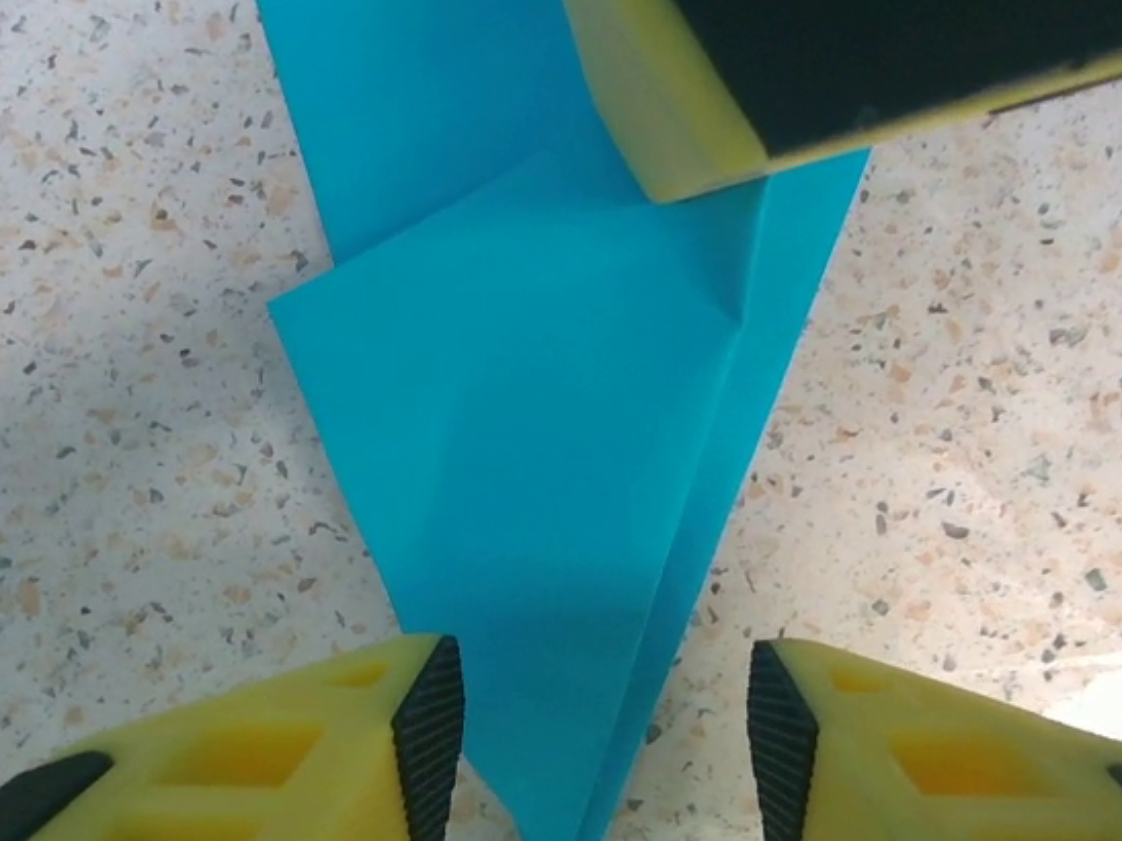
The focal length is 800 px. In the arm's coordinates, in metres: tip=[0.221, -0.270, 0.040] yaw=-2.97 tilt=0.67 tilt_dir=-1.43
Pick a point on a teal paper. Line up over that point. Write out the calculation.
Teal paper: at (538, 357)
Spot straight below the gripper: (602, 645)
Offset right in the picture ≈ -0.010 m
Offset up in the picture ≈ 0.044 m
Picture right, in the arm's axes = (cos(yaw), sin(yaw)) = (cos(-2.97), sin(-2.97)) = (-0.985, -0.171)
Picture up, in the arm's axes = (-sin(yaw), cos(yaw)) = (0.171, -0.985)
Move = offset right × picture right + offset up × picture up = -0.010 × (-0.985, -0.171) + 0.044 × (0.171, -0.985) = (0.017, -0.042) m
New position = tip + move = (0.221, -0.270) + (0.017, -0.042) = (0.238, -0.312) m
Length of the move = √(0.017² + (-0.042)²) = 0.045 m
Lined up to begin with (within 0.02 m)? 0.045 ≥ 0.02, so no
